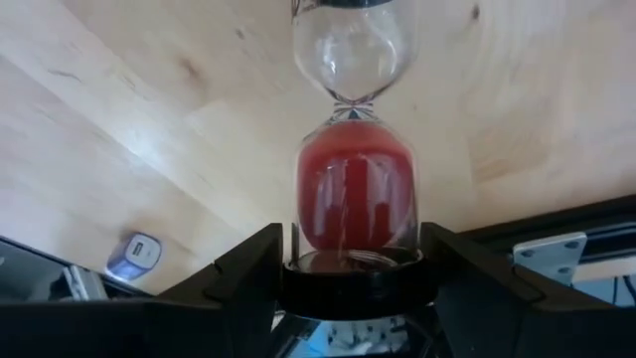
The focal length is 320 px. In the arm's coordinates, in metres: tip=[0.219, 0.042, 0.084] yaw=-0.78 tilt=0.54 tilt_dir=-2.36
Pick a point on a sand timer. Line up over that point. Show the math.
Sand timer: pixel (354, 238)
Spot straight below the gripper: (341, 82)
Error right in the picture ≈ -0.001 m
Error up in the picture ≈ 0.020 m, ignoring height (the point only appears below the landing spot because of the viewpoint)
Picture right, in the arm's axes = (cos(yaw), sin(yaw)) = (cos(-0.78), sin(-0.78)) = (0.711, -0.703)
Picture up, in the arm's axes = (-sin(yaw), cos(yaw)) = (0.703, 0.711)
Move = error right · picture right + error up · picture up = -0.001 · (0.711, -0.703) + 0.020 · (0.703, 0.711) = (0.013, 0.015) m
Goal = tip + move = (0.219, 0.042) + (0.013, 0.015) = (0.232, 0.057) m
Length of the move = √(0.013² + 0.015²) = 0.01985 m
Lined up before moving (within 0.02 m)? 0.01985 < 0.02, so yes
